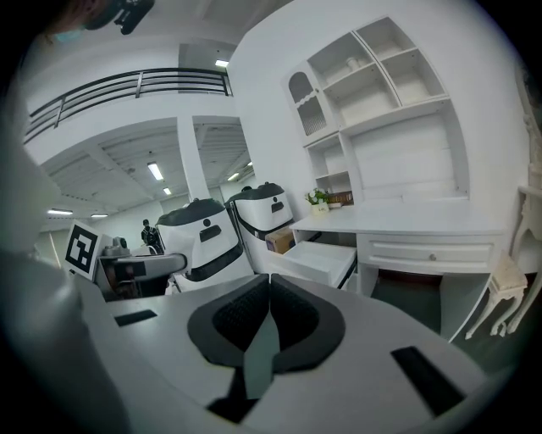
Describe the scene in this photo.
A wide-angle view shows a bright indoor space with white furniture, including a desk with a shelving unit above it and a small potted plant on top. To the left are white and black machines that look like robots, with a railed upper level behind them. A dark gripper is in the foreground.
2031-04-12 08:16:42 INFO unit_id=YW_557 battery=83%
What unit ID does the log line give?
YW_557
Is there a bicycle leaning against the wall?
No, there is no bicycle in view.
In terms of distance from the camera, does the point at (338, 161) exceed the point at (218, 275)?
yes
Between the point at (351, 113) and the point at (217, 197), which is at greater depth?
the point at (217, 197)
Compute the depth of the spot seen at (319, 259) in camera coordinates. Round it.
67 centimeters
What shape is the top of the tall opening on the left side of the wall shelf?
It has a rounded, arched top.
